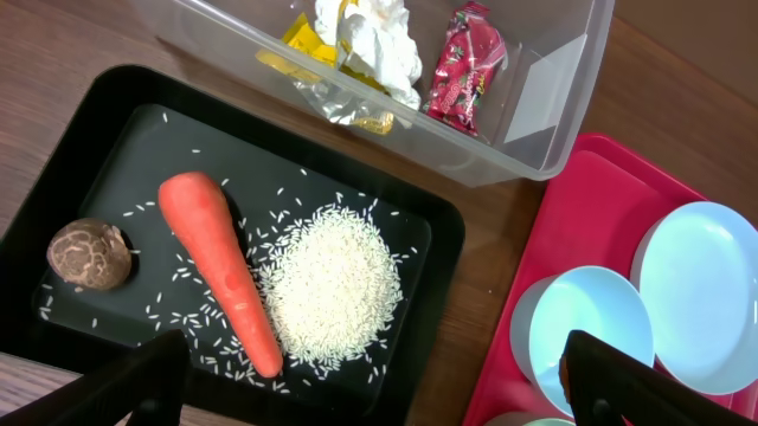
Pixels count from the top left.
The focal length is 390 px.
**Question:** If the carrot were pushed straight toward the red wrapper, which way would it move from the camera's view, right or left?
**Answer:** right

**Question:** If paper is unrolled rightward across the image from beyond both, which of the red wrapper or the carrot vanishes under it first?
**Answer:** the carrot

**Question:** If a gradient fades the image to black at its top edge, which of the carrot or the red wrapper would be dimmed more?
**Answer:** the red wrapper

